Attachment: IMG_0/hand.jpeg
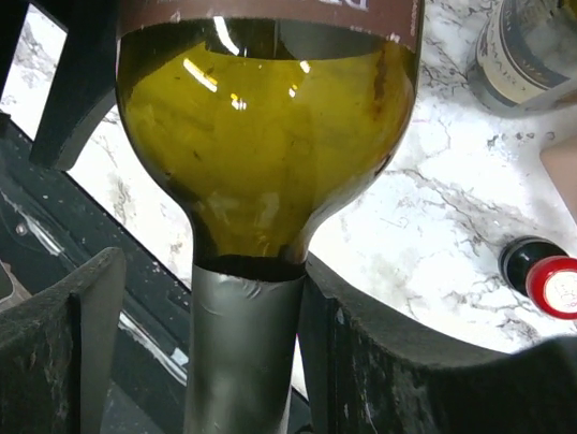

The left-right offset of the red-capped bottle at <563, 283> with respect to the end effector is 19.5 centimetres right.
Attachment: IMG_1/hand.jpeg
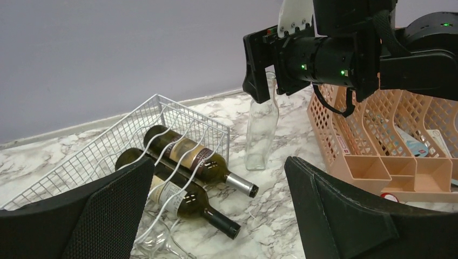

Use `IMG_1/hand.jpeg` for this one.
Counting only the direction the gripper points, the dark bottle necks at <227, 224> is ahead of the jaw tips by 6.8 centimetres.
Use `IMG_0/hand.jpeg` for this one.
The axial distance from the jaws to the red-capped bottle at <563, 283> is 4.7 centimetres.
